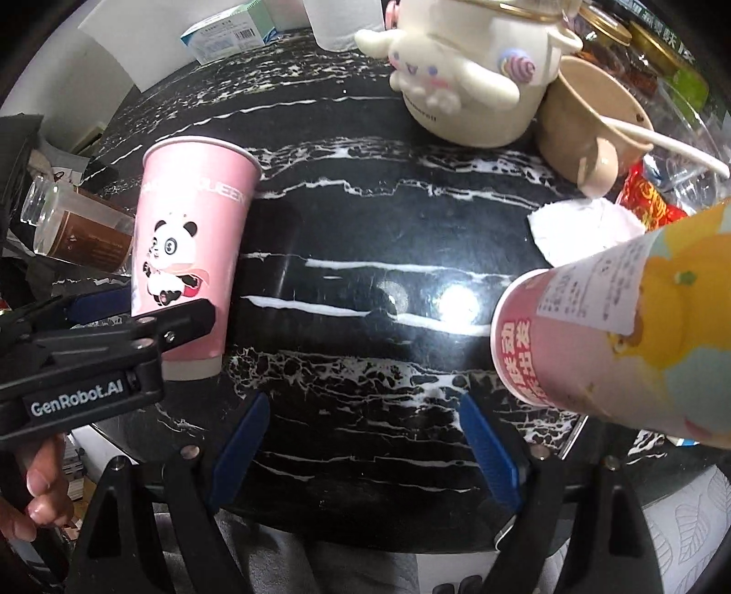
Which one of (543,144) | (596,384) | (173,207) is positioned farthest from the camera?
(543,144)

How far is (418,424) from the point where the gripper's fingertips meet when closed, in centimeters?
5.3

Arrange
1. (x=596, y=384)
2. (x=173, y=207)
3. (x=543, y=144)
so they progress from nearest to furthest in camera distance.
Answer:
(x=596, y=384), (x=173, y=207), (x=543, y=144)

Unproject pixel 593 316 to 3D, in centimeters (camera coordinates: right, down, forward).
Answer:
(7.1, 0.0, 6.5)

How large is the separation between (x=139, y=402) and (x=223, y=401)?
0.124 m

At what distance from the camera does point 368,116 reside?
0.183 metres

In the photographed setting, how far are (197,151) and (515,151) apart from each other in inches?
8.43

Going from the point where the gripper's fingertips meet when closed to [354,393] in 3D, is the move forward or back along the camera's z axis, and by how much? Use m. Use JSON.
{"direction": "forward", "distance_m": 0.037}

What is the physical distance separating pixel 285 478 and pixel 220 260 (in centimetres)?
14.9

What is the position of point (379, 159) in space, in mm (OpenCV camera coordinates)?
(12, -111, 178)

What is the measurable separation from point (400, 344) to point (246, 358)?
0.338 feet

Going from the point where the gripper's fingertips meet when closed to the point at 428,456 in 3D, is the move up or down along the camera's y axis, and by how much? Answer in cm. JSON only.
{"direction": "down", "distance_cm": 5.1}

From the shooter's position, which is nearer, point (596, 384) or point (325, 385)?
point (596, 384)

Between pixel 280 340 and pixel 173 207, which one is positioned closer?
pixel 173 207

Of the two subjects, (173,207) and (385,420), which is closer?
(173,207)

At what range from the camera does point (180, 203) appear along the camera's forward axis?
4.56 inches

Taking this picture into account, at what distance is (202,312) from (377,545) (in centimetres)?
19.3

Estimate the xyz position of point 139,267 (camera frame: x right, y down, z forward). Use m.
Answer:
(-0.123, -0.027, 0.117)

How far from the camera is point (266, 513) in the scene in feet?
0.546

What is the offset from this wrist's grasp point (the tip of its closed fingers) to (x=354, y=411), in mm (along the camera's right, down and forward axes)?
(-6, 22, 36)

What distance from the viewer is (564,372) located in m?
0.084

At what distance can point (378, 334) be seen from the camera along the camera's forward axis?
167 mm

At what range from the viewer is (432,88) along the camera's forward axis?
0.103m

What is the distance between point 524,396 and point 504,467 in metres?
0.086

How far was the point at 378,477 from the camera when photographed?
0.159 m

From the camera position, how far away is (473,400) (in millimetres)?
105

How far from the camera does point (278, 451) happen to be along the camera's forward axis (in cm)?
16.9
